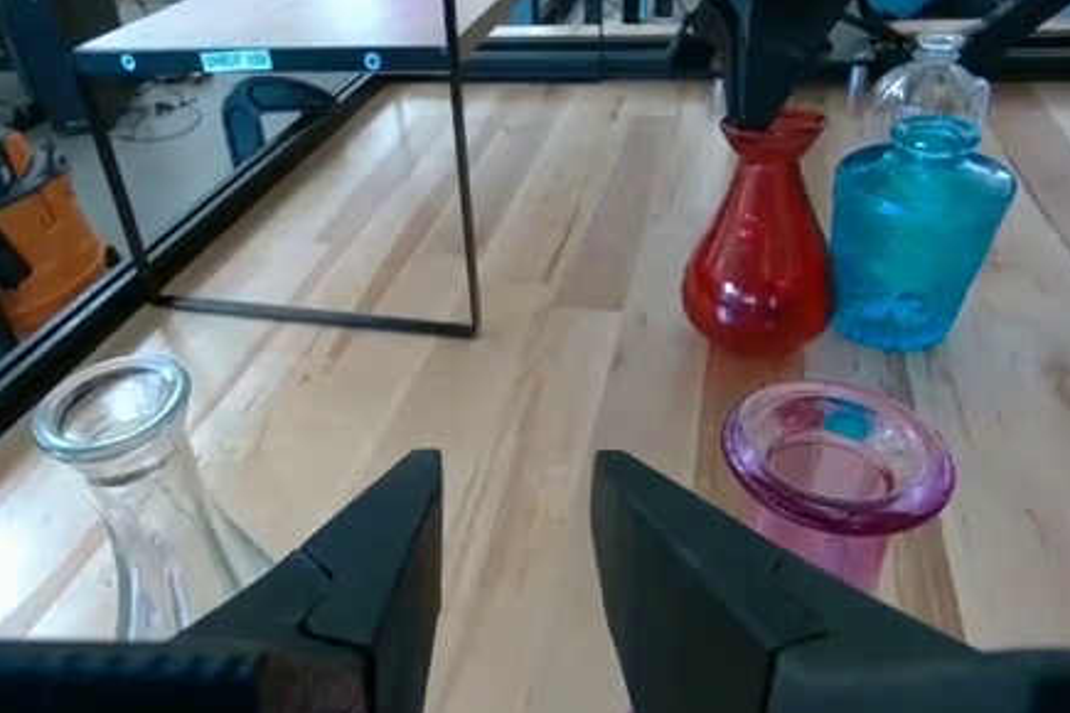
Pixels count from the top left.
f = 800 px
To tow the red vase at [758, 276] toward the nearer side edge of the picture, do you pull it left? no
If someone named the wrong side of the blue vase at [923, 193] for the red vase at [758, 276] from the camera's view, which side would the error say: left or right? right
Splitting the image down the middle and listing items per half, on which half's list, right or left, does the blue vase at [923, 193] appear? right
